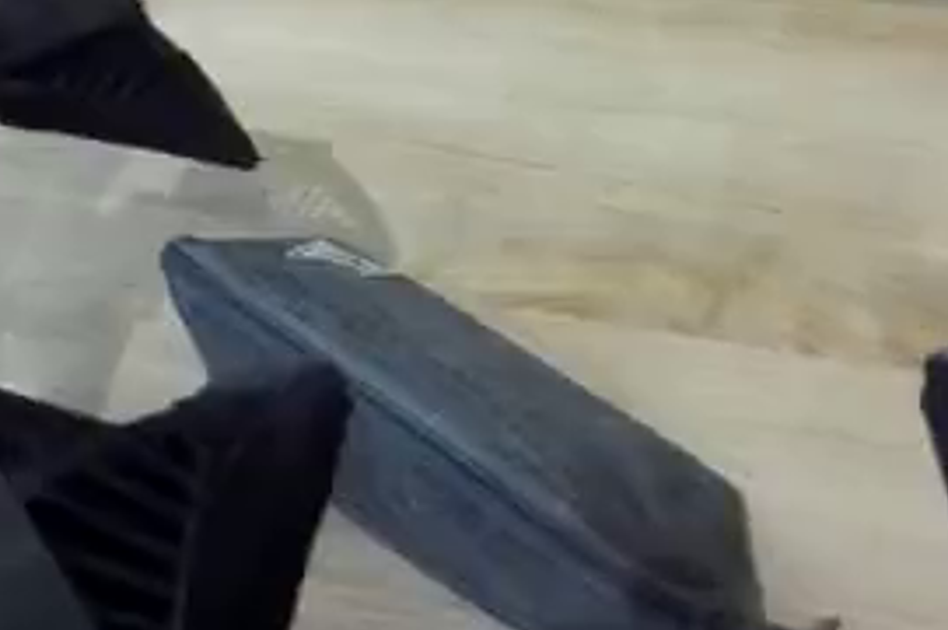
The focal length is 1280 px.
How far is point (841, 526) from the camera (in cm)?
44.9
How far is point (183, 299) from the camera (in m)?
0.43
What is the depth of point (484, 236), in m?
0.51
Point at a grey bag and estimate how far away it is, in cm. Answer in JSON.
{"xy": [515, 484], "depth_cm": 37.7}
